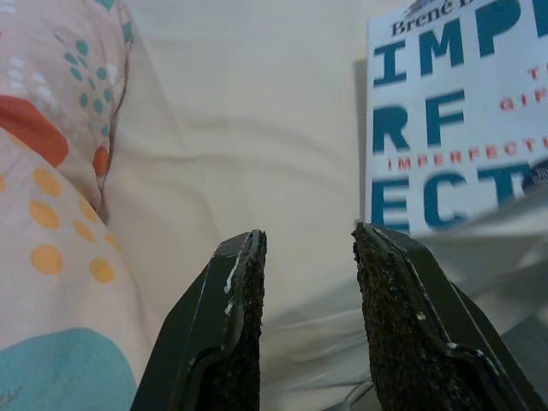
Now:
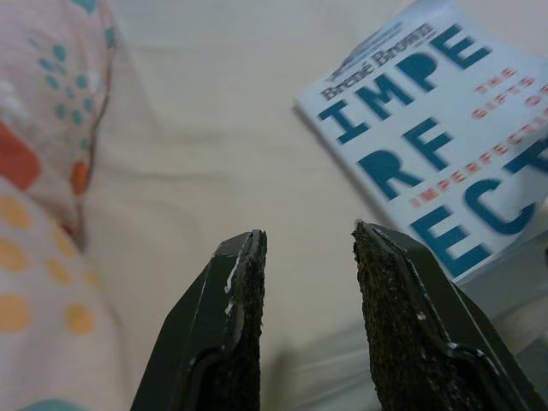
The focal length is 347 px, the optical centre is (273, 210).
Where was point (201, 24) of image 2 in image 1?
[212, 17]
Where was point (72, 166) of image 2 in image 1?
[94, 151]
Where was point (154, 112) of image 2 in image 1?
[168, 101]
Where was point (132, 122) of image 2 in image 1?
[148, 110]
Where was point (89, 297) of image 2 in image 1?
[112, 257]
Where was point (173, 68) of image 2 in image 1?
[185, 60]
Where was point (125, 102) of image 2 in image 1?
[141, 92]
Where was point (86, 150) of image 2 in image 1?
[107, 136]
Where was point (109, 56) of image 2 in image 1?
[126, 49]
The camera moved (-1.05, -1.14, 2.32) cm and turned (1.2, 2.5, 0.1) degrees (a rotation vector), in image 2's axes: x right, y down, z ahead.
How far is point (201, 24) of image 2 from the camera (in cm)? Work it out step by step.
Match in image 1: (212, 17)
Lens distortion: small
Without the rotation = (212, 17) rotated by (-1.2, -2.5, -0.1) degrees = (197, 25)
Parallax in x = 197 − 201 = -4 px, too small to triangulate
Estimated depth ≈ 43.4 cm
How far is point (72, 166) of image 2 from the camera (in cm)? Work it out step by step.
Match in image 1: (94, 151)
Lens distortion: small
Without the rotation = (94, 151) rotated by (-1.2, -2.5, -0.1) degrees = (75, 157)
Parallax in y = 157 − 166 = -9 px, too small to triangulate
Estimated depth ≈ 29.7 cm
